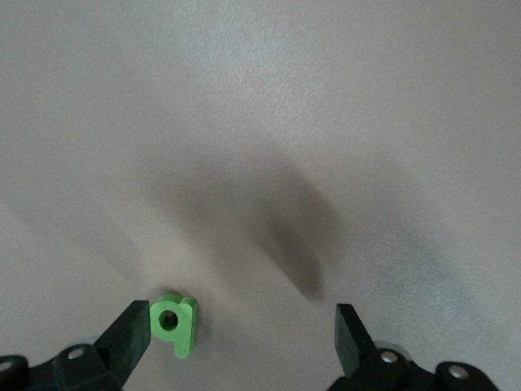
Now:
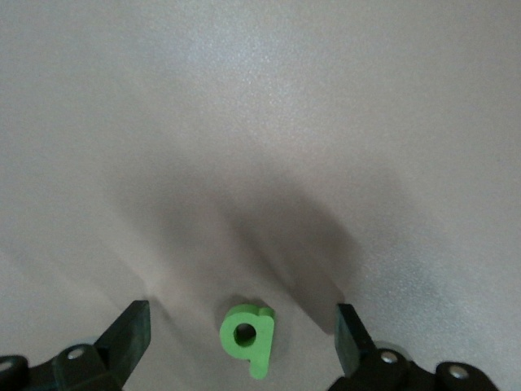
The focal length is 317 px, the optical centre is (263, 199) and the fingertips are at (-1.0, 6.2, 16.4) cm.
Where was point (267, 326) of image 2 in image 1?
[186, 313]
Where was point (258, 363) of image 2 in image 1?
[181, 345]
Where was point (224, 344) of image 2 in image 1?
[153, 327]
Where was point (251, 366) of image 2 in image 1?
[176, 347]
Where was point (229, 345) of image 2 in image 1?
[156, 329]
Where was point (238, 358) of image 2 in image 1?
[164, 339]
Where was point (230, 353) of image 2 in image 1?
[157, 335]
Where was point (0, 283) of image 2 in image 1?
out of view
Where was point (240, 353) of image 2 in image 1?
[165, 336]
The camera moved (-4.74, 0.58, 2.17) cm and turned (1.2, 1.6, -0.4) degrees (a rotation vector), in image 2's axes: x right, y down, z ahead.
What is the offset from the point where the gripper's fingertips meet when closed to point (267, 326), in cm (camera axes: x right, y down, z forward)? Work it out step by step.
Match in image 1: (186, 313)
Lens distortion: small
Without the rotation = (186, 313) rotated by (-1.2, -1.6, 0.4) degrees = (175, 321)
Disparity in x = 175 - 267 = -92 px
Pixels from centre = 175 - 263 = -88 px
Depth = (focal length · move right - pixels from centre · move ahead) / disparity = (317 · (-4.74) - (-88) · 2.17) / (-92) = (-1502.58 - (-190.96)) / (-92) = -1311.62 / (-92) = 14.3 cm
Right of the camera = (x - centre x) · depth / focal length = (267 - 263) · 14.3 / 317 = 0.2 cm
Down from the camera = (y - centre y) · depth / focal length = (326 - 199) · 14.3 / 317 = 5.7 cm
From the fingertips = (right, down, depth) - fingertips = (0.2, 5.7, 14.3) - (-1.0, 6.2, 16.4) = (1.2, -0.5, -2.1) cm
Is that point where the fingertips would close? yes
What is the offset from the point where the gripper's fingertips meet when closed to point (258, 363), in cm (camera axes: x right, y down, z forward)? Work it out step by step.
Match in image 1: (181, 345)
Lens distortion: small
Without the rotation = (181, 345) rotated by (-1.2, -1.6, 0.4) degrees = (170, 354)
Disparity in x = 170 - 258 = -88 px
Pixels from centre = 170 - 263 = -93 px
Depth = (focal length · move right - pixels from centre · move ahead) / disparity = (317 · (-4.74) - (-93) · 2.17) / (-88) = (-1502.58 - (-201.81)) / (-88) = -1300.77 / (-88) = 14.8 cm
Right of the camera = (x - centre x) · depth / focal length = (258 - 263) · 14.8 / 317 = -0.2 cm
Down from the camera = (y - centre y) · depth / focal length = (363 - 199) · 14.8 / 317 = 7.7 cm
From the fingertips = (right, down, depth) - fingertips = (-0.2, 7.7, 14.8) - (-1.0, 6.2, 16.4) = (0.8, 1.5, -1.6) cm
Is that point where the fingertips would close? maybe
